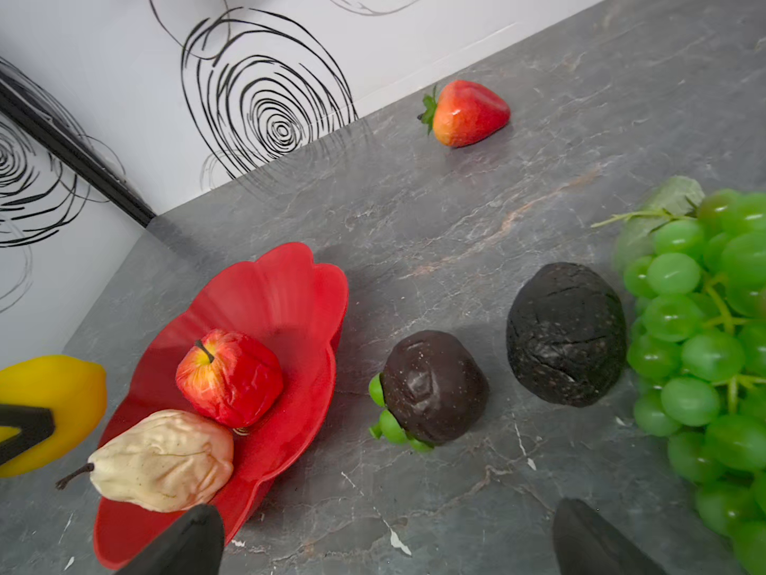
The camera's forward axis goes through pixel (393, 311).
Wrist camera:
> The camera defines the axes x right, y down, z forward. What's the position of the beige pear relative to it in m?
[-0.147, 0.095, 0.238]
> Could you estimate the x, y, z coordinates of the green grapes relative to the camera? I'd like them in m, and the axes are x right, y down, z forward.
[0.139, 0.013, 0.134]
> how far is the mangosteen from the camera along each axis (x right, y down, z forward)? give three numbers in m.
[0.023, 0.033, 0.182]
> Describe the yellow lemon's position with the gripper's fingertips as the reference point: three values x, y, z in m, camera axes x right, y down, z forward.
[-0.211, -0.006, 0.136]
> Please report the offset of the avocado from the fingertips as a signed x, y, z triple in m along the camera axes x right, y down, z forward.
[0.084, -0.043, 0.070]
